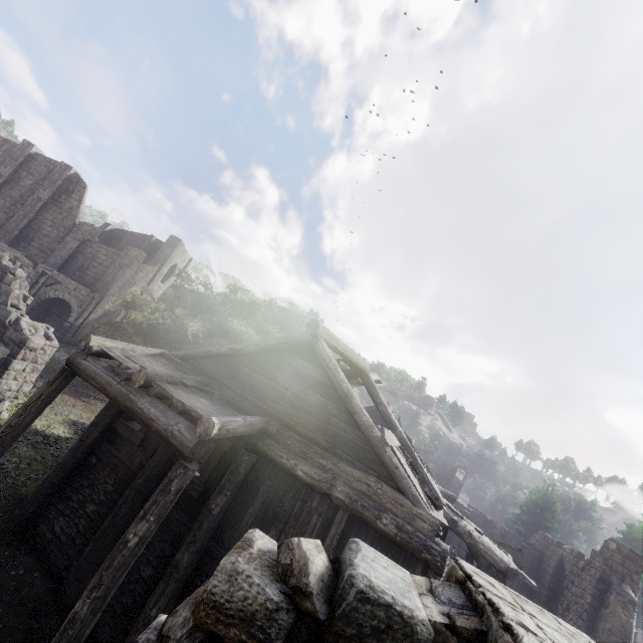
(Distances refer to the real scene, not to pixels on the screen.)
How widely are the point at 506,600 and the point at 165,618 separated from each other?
9.77 ft

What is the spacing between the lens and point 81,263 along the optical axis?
29344mm

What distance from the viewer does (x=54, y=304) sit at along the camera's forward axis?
27.3 meters

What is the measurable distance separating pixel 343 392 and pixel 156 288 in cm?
3437

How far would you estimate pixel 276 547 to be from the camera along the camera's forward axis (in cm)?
298

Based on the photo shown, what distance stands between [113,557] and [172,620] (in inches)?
152

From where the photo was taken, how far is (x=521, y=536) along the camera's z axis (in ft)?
101

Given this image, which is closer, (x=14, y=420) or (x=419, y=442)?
(x=14, y=420)

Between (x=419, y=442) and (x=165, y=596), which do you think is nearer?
(x=165, y=596)

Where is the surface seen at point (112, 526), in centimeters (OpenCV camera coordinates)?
(-502, 493, 771)

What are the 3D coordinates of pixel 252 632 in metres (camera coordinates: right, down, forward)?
(-0.48, 2.18, 2.25)

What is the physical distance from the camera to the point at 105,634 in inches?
276

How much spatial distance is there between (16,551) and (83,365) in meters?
4.97

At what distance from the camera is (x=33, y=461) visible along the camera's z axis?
37.2ft

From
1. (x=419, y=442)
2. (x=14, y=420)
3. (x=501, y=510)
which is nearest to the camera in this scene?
(x=14, y=420)

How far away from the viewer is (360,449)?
7.51 meters

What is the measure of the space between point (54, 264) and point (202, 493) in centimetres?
3097

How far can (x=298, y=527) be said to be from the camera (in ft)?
23.0

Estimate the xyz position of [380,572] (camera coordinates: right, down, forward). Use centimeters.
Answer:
(47, 201, 257)

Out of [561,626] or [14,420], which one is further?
[14,420]

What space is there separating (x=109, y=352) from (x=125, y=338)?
43.9 feet

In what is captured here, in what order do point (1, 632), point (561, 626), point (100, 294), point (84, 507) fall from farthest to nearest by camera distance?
point (100, 294) > point (84, 507) > point (1, 632) > point (561, 626)

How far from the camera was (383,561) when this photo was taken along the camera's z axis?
111 inches
